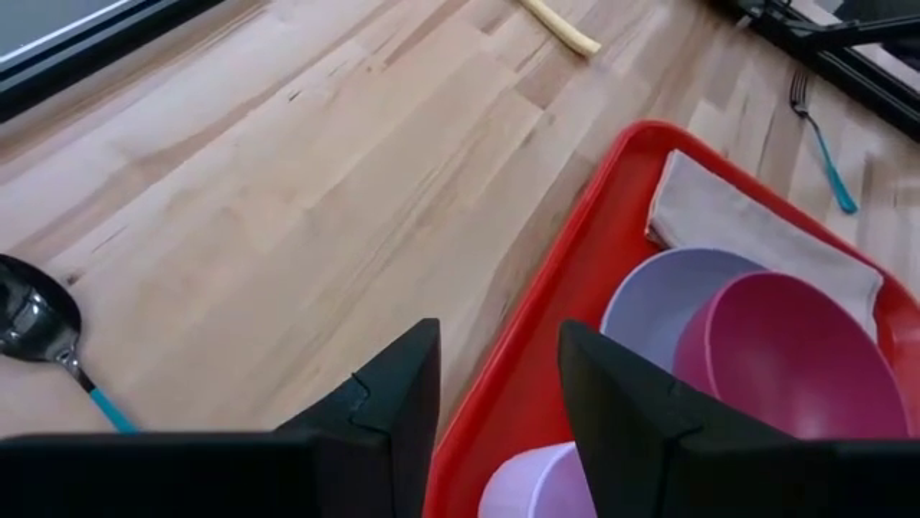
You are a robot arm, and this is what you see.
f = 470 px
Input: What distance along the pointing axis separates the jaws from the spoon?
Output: The spoon: 128 mm.
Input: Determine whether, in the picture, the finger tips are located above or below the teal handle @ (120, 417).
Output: In the picture, the finger tips are above the teal handle @ (120, 417).
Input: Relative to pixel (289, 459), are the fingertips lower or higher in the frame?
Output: The fingertips are higher in the frame.
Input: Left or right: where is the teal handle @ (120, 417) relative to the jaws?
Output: left
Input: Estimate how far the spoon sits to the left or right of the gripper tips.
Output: Estimate: 240 mm left.
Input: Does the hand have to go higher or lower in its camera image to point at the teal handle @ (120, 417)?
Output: Go down to aim at the teal handle @ (120, 417).
